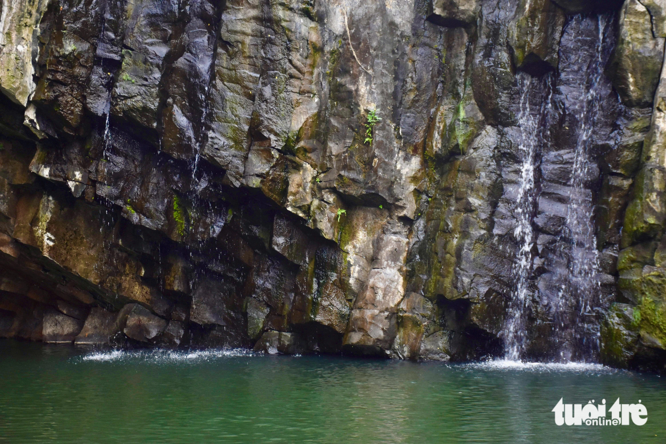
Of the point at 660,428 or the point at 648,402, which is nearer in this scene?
the point at 660,428

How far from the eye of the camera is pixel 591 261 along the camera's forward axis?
14453mm

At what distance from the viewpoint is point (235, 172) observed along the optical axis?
50.3ft

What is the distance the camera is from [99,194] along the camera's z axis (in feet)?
51.4

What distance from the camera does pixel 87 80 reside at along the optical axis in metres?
15.0

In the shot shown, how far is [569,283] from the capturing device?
48.3 ft

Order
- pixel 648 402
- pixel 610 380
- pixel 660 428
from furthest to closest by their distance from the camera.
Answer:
pixel 610 380 > pixel 648 402 > pixel 660 428

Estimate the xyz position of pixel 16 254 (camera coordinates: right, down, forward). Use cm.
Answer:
(-970, 101, 1600)

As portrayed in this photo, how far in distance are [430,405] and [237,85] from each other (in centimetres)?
1083

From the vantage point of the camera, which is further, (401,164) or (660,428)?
(401,164)

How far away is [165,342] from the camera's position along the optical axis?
16.8 meters

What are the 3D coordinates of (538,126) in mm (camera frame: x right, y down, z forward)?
(6193, -2883, 15750)

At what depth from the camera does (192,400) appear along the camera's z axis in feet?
29.8

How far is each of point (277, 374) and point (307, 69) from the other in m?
9.00

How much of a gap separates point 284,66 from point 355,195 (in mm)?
4422

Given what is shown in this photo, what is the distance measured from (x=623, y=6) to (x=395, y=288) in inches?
391

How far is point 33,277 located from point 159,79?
784cm

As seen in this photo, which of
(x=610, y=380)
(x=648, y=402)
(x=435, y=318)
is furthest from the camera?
(x=435, y=318)

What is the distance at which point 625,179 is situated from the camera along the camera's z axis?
1398cm

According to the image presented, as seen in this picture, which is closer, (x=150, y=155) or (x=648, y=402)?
(x=648, y=402)

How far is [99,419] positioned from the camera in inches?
307

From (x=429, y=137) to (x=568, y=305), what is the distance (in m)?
6.42

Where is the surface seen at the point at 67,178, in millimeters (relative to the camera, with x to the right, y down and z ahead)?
(-7800, -1271, 15336)
